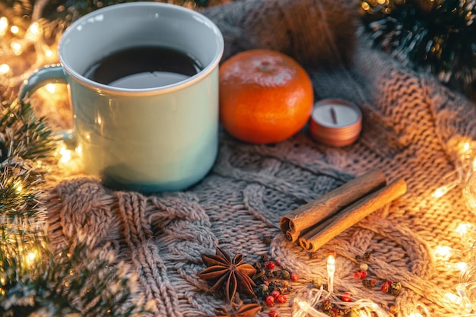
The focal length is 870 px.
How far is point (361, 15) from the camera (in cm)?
63.7
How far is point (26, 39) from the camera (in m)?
0.661
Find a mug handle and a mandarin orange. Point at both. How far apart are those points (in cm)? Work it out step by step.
Mug handle: pixel (43, 80), depth ≈ 55.6 cm
Mandarin orange: pixel (264, 96), depth ≈ 59.3 cm
Difference across the image ≈ 14.2 cm
Depth difference = 59.3 - 55.6 = 3.7 cm
Straight-line distance = √(difference across the image² + depth difference²) = √(14.2² + 3.7²) = 14.7 cm
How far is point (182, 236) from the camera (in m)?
0.543
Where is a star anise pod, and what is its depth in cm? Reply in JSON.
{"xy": [228, 274], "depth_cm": 51.0}
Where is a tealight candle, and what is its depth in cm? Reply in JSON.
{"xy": [335, 122], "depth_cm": 62.5}
